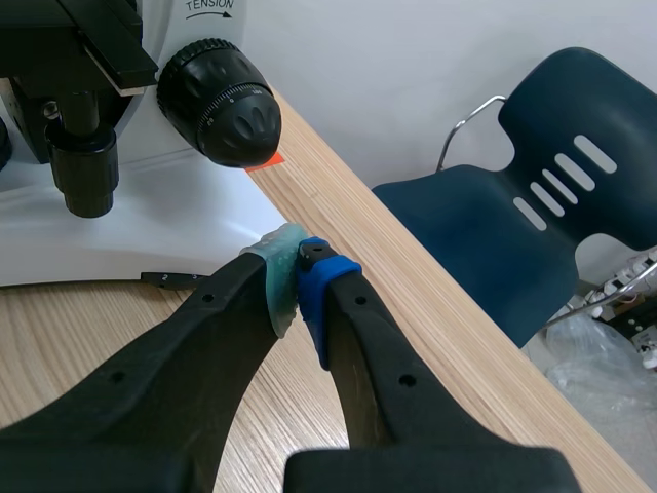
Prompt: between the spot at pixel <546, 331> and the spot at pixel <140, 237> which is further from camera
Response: The spot at pixel <546, 331> is further away.

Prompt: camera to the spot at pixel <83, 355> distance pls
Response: About 235 mm.

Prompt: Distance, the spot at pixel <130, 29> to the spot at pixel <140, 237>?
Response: Roughly 124 mm in a straight line.

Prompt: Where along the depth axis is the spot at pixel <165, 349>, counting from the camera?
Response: The depth is 70 mm.

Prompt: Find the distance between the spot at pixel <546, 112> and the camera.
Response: Around 894 mm.

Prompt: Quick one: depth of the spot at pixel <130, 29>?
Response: Estimated at 149 mm.

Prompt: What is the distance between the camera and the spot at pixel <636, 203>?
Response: The spot at pixel <636, 203> sits about 818 mm away.

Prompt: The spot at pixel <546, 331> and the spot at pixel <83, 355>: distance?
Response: Around 1437 mm, point to point.

